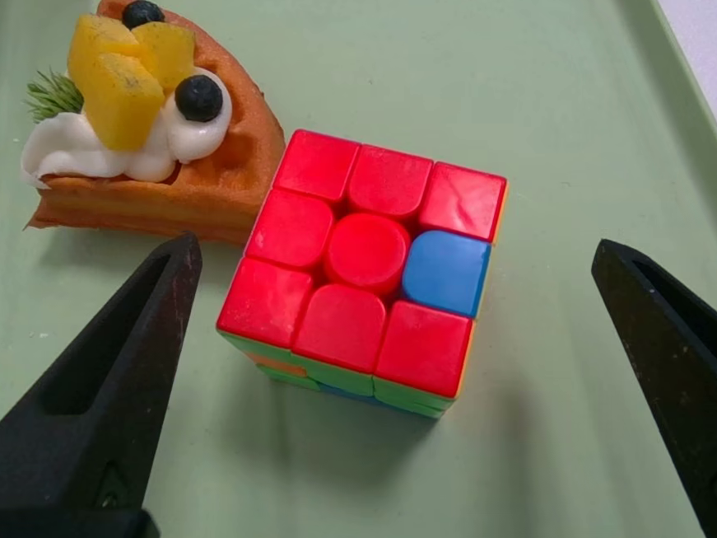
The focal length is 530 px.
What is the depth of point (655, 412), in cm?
10.0
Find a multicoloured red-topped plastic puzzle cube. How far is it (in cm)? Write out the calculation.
Position in the image: (365, 273)
Edge pixels: (247, 244), (480, 300)
Apparent span = sqrt((480 - 247)**2 + (300 - 244)**2) = 240 px
Physical span ~ 5.5 cm
Depth = focal length * physical span / apparent span = 530 * 5.5 / 240 = 12.1 cm
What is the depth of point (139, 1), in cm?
16.4
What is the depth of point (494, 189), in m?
0.128
